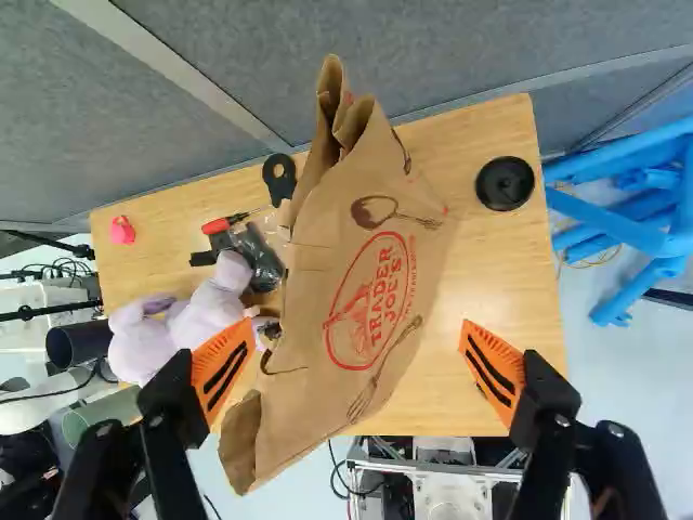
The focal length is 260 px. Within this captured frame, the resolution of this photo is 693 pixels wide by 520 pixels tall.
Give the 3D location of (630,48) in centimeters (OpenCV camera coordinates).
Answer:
(45.7, -36.8, 40.0)

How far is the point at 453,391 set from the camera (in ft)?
1.589

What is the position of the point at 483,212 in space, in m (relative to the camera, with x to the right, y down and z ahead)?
(0.224, -0.100, 0.453)

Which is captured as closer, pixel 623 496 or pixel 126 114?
pixel 623 496

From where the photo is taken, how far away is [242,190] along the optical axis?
56.1cm

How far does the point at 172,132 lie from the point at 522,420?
1.983 feet

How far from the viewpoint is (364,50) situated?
0.338 metres

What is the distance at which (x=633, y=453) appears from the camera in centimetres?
8.9

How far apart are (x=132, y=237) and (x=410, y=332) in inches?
27.49

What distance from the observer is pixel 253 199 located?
0.556 metres

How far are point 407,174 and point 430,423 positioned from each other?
47.7cm

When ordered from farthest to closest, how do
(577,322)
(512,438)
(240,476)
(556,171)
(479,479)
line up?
(577,322), (556,171), (479,479), (240,476), (512,438)

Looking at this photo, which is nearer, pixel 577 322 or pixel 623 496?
pixel 623 496

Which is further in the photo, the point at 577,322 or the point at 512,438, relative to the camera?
the point at 577,322

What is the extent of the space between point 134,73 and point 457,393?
2.256 feet

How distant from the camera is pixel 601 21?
0.337 meters

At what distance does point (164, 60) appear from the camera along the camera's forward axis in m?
0.299

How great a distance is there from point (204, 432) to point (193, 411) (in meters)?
0.016

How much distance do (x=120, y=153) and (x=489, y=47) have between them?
25.98 inches

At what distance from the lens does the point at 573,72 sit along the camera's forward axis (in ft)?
1.478

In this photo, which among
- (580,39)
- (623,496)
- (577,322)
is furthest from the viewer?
(577,322)

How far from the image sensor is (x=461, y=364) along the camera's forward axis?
0.478 m

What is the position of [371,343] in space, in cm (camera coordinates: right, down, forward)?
(2.2, 10.3, 35.6)
